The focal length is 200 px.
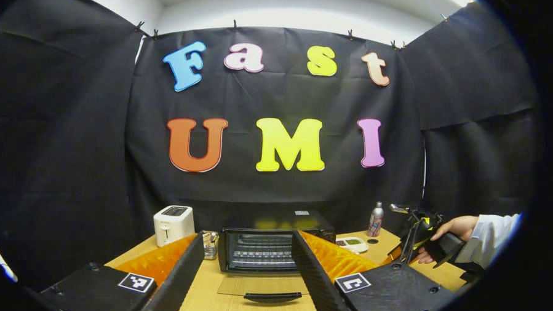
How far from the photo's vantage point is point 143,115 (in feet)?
2.74

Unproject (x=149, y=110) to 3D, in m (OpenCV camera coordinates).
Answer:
(-0.656, -0.266, 0.848)

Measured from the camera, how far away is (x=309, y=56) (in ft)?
3.35

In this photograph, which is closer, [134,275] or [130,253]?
[134,275]

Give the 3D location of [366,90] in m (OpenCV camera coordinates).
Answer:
(0.552, -0.428, 1.030)

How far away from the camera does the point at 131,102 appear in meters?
0.82

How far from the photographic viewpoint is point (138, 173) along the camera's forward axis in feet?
2.75

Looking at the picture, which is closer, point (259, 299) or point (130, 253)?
point (259, 299)

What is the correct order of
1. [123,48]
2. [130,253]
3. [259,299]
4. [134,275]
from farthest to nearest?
1. [123,48]
2. [130,253]
3. [259,299]
4. [134,275]

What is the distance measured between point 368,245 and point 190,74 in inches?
50.98

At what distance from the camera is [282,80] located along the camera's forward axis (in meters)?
1.00

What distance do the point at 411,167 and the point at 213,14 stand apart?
2.12m

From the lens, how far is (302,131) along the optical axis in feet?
3.31

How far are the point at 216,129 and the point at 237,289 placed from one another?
2.604 feet

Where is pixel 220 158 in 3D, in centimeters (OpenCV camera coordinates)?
(-27.1, 1.6, 92.7)

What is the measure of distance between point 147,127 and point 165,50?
0.56 metres

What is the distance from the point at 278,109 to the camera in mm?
994

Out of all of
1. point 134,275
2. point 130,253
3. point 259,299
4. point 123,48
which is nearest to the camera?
point 134,275

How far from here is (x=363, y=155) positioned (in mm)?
1015

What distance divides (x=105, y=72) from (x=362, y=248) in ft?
4.84

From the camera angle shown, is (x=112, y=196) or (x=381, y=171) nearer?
(x=112, y=196)

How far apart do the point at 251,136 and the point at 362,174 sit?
0.64 meters

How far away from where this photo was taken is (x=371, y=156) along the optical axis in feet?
3.34
